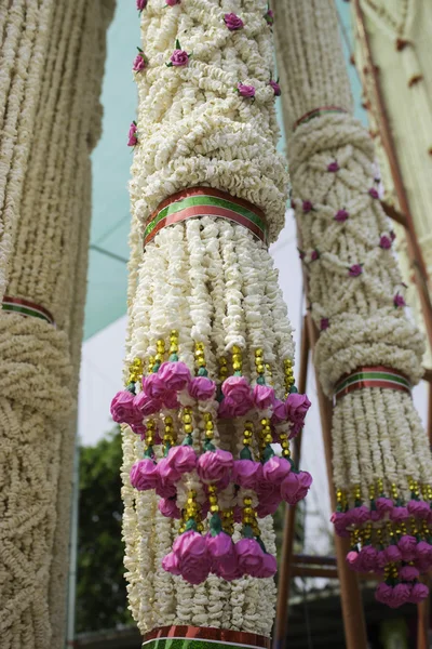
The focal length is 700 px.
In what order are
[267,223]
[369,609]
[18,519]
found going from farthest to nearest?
[369,609] > [18,519] > [267,223]

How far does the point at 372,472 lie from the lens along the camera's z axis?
109cm

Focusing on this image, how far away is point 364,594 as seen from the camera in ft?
11.1

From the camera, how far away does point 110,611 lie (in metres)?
4.80

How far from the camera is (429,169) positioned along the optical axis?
2.54 meters

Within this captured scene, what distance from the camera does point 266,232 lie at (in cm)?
86

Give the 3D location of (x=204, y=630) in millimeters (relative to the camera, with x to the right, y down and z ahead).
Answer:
(-11, 286, 657)

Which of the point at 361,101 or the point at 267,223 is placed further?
the point at 361,101

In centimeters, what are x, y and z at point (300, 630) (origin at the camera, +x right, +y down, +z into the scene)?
(45, 161, 370)

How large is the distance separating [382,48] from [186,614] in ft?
8.60

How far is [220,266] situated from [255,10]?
1.51ft

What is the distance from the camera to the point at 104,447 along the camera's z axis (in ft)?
18.7

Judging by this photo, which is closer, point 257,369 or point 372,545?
point 257,369

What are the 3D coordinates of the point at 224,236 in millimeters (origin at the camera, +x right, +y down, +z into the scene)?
(9, -96, 768)

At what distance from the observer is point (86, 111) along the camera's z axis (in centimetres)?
144

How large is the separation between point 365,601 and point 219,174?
3.13 metres

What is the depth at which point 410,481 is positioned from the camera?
1.07 m

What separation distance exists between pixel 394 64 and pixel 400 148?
0.37m

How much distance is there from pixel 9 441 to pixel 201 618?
0.51 metres

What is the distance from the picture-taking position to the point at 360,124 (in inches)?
59.5

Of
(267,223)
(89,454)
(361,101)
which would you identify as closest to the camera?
(267,223)

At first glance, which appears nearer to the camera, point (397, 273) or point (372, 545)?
point (372, 545)

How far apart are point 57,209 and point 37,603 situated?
2.19 feet
